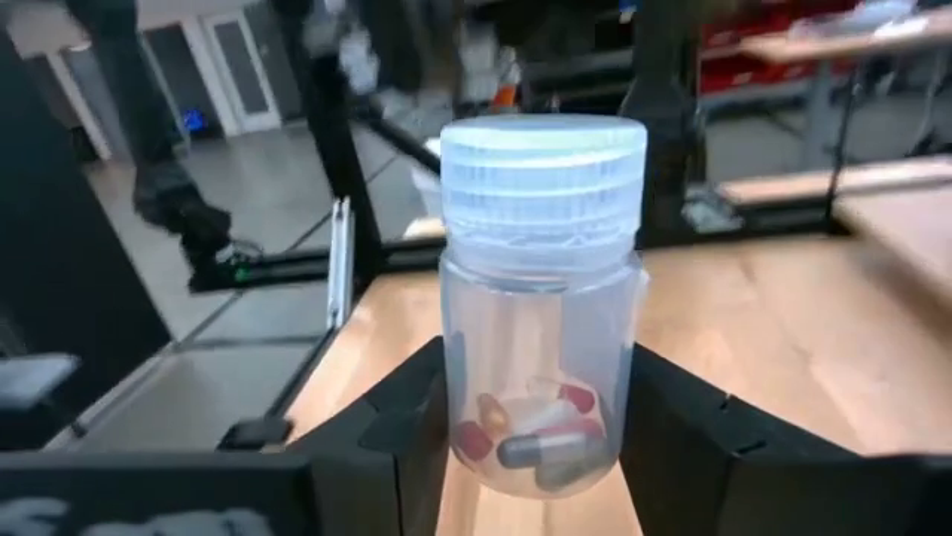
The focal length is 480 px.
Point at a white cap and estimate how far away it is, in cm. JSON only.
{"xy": [540, 171], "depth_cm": 5.9}
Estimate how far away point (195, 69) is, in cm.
467.9
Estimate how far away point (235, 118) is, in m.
4.90
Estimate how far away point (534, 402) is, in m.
0.07
